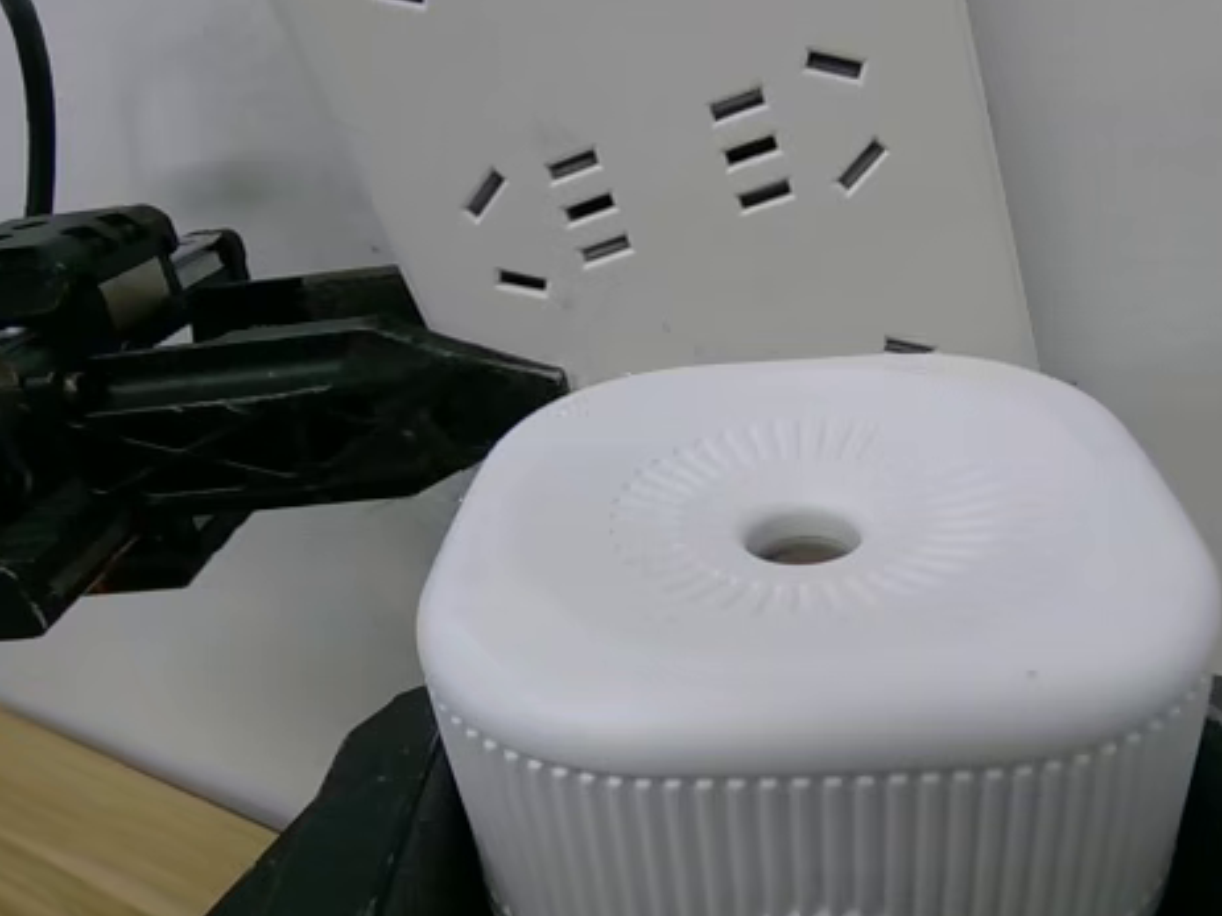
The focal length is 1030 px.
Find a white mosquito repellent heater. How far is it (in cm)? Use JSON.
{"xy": [806, 721], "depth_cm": 6.0}
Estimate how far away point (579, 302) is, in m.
0.151
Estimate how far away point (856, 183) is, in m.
0.138
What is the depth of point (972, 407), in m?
0.090
